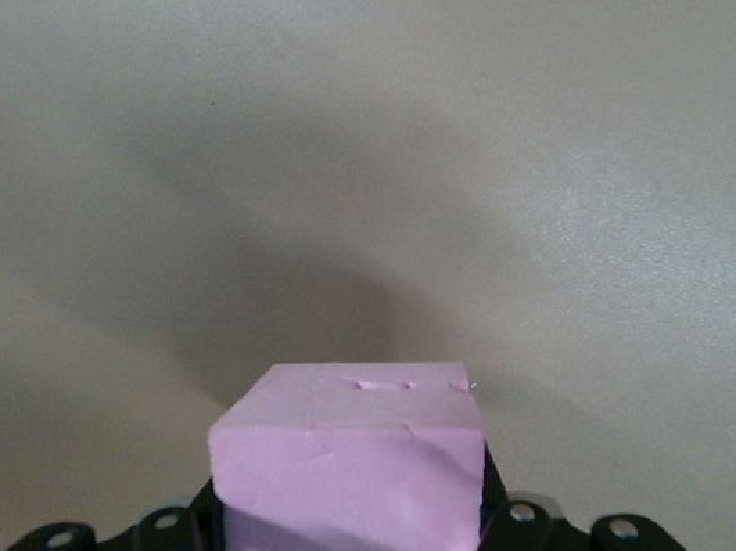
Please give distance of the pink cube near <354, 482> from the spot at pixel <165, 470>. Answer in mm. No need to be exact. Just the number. 168
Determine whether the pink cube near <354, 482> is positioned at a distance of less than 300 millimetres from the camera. yes
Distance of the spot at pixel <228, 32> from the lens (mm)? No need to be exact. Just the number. 215
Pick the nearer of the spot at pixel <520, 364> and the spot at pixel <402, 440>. spot at pixel <402, 440>
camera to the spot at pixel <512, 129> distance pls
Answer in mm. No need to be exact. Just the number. 203
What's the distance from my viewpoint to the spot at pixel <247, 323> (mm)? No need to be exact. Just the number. 235
